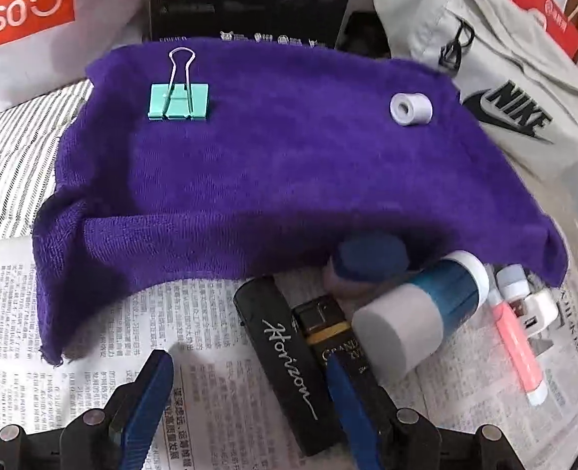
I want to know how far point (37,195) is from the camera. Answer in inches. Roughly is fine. About 6 inches.
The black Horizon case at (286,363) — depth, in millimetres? About 116 millimetres.
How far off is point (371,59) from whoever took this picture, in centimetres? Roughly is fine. About 27 centimetres.
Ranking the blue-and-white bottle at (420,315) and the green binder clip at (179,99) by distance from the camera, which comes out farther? The green binder clip.
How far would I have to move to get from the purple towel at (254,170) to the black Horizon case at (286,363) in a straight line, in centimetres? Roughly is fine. About 11 centimetres.
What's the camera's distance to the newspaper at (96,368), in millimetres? About 103 millimetres.
